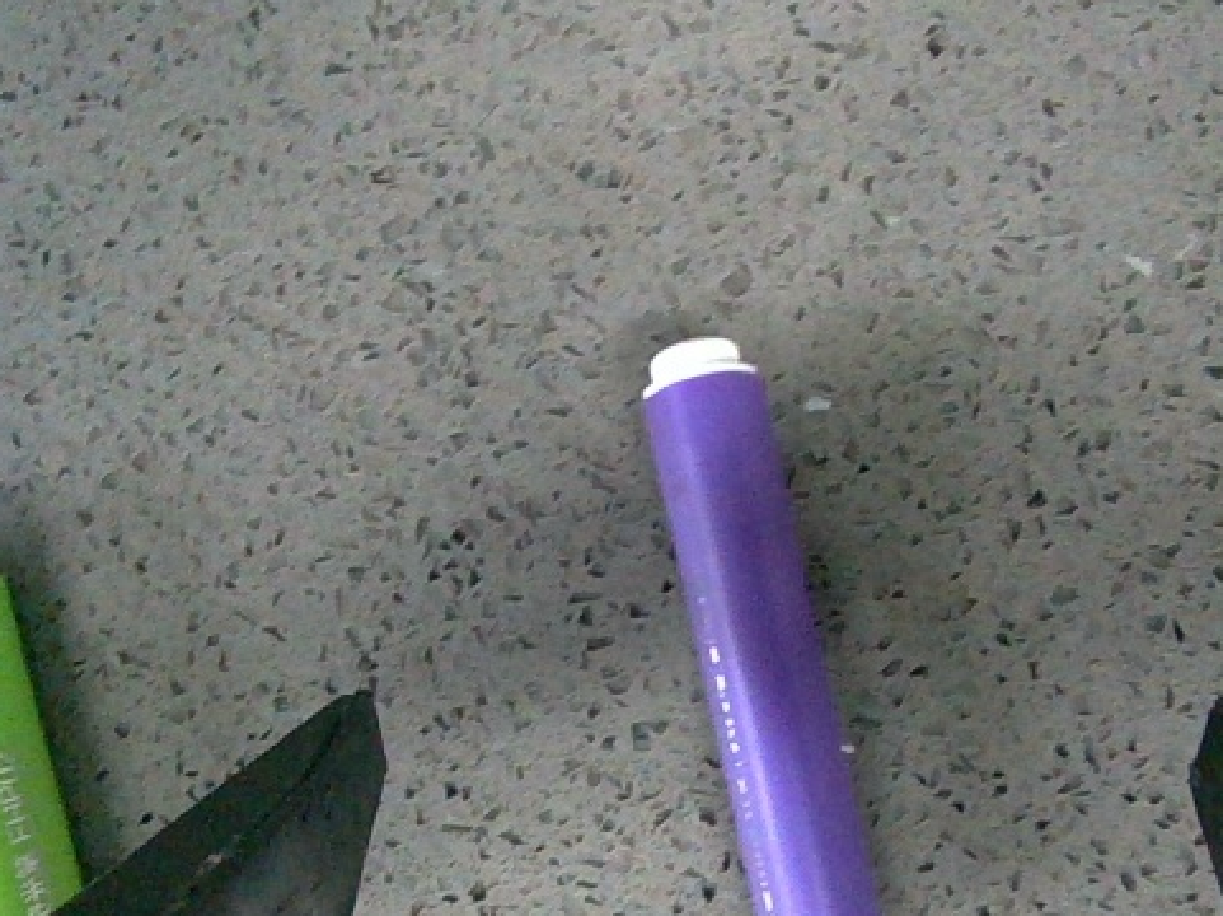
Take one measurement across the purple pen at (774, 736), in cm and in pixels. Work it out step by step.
Real size ≈ 1.5 cm
Opposite edges: (721, 748), (840, 722)
Apparent size = sqrt((840 - 721)^2 + (748 - 722)^2) = 122 px
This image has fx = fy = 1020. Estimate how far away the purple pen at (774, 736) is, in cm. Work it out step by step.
Depth = focal length * real size / apparent size = 1020 * 1.5 / 122 = 12.5 cm
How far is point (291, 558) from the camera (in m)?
0.140
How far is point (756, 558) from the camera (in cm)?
12.6
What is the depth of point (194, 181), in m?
0.146
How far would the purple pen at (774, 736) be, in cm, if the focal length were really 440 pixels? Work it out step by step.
Depth = focal length * real size / apparent size = 440 * 1.5 / 122 = 5.4 cm
